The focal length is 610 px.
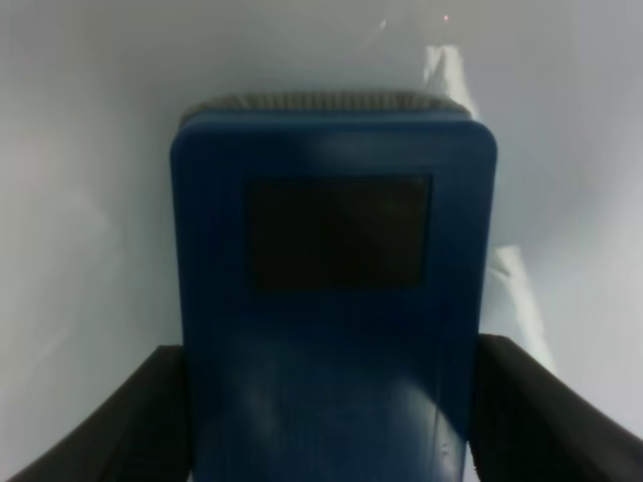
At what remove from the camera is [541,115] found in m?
0.120

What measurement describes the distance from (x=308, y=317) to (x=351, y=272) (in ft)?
0.035

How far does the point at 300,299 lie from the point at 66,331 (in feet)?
0.196

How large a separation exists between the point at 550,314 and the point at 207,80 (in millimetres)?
87

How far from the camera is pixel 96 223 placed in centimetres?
12.4

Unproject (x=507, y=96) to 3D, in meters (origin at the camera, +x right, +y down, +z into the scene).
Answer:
(0.036, -0.028, 0.119)

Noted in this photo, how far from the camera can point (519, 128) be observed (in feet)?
0.396

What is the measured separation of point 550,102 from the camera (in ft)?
0.392

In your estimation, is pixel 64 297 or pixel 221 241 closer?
pixel 221 241

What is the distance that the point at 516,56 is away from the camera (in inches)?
4.59

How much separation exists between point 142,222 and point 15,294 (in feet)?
0.103

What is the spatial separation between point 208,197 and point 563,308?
0.082 m

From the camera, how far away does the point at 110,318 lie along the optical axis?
13.1 centimetres

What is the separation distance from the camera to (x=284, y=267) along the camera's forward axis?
101mm

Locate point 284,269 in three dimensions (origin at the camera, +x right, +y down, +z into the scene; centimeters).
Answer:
(-0.6, 0.5, 10.1)

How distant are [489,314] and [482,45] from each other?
2.22 inches

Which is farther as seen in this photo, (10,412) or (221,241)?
(10,412)

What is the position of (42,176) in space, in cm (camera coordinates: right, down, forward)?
(-5.5, -1.3, 12.1)

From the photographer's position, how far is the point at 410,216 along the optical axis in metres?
0.100

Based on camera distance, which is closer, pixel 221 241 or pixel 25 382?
pixel 221 241

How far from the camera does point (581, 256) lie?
0.417 feet
